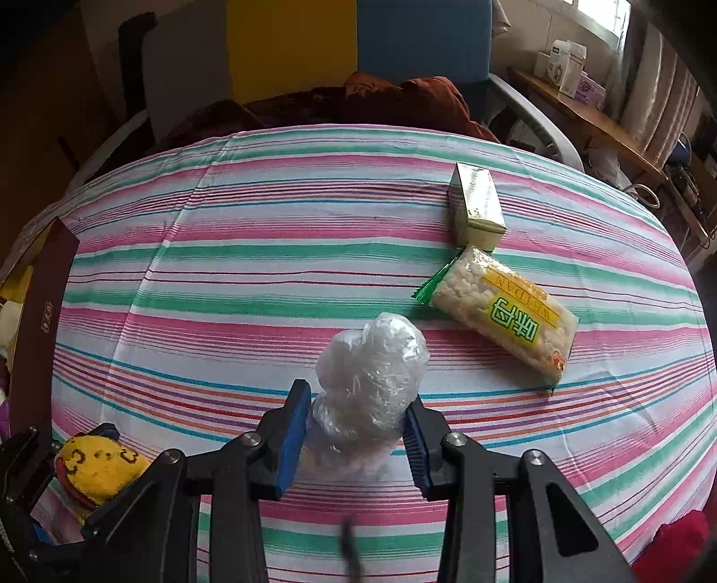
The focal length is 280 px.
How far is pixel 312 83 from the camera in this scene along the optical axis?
0.575 m

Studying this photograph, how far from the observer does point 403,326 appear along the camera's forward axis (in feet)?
0.344

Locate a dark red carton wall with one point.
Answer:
[43, 323]

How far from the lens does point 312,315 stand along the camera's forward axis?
16.6 cm

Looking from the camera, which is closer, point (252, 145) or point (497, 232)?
point (497, 232)

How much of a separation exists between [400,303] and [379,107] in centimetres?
34.5

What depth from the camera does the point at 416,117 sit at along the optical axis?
11.44 inches

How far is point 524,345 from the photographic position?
138 millimetres

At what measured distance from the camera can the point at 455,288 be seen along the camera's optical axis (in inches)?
6.12

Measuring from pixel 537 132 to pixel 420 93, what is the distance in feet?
1.018

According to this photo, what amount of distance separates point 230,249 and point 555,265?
26.4 centimetres

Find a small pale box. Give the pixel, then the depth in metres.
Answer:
(477, 206), 0.169 metres

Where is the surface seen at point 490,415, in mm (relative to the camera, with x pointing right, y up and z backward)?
(79, -59, -136)

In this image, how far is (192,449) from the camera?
0.415ft

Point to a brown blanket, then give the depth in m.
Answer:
[403, 103], 0.294 m

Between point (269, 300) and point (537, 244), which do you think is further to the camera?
point (537, 244)

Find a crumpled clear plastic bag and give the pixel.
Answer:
[372,368]

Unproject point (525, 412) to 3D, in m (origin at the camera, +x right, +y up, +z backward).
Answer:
(0.105, -0.060, -0.134)

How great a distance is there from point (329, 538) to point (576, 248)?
0.299m

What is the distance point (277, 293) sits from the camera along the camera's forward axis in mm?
174

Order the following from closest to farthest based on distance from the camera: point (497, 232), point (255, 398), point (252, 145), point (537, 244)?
point (255, 398) → point (497, 232) → point (537, 244) → point (252, 145)
